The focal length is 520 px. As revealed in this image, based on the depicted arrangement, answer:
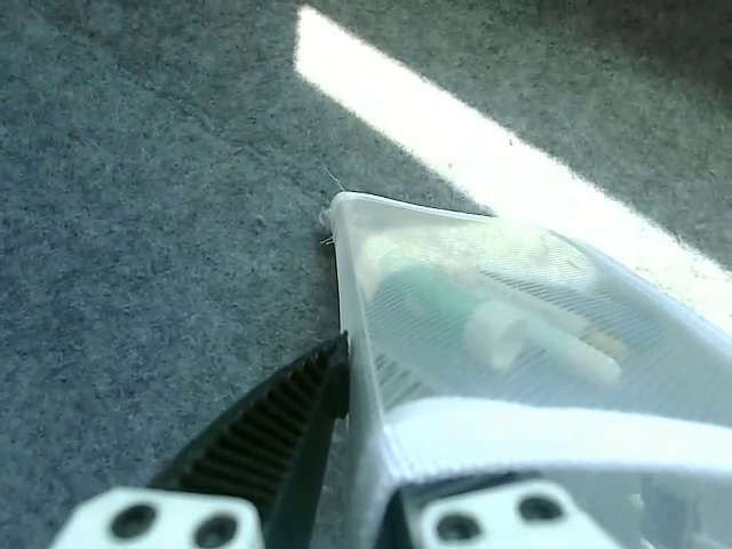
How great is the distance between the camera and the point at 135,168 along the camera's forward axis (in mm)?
289

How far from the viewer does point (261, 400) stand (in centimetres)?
10.9

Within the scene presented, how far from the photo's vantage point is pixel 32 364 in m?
0.26

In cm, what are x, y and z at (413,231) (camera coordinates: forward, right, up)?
(25.9, 2.4, 2.1)

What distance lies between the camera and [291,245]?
0.28 m

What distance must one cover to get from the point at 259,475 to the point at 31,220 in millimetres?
257

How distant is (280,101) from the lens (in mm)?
302

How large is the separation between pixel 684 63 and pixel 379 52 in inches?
7.45

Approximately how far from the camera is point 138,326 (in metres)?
0.27

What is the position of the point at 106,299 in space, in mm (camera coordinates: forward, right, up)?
(270, -135, -13)

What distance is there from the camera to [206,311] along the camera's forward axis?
0.27m

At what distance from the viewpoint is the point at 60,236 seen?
0.28 m

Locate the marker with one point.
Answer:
(503, 326)

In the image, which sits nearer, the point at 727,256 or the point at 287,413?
the point at 287,413

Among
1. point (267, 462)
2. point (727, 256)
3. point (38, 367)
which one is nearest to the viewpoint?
point (267, 462)

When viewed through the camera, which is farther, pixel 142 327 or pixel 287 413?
pixel 142 327

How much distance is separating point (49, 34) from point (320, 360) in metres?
0.30

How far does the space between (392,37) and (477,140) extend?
0.273ft
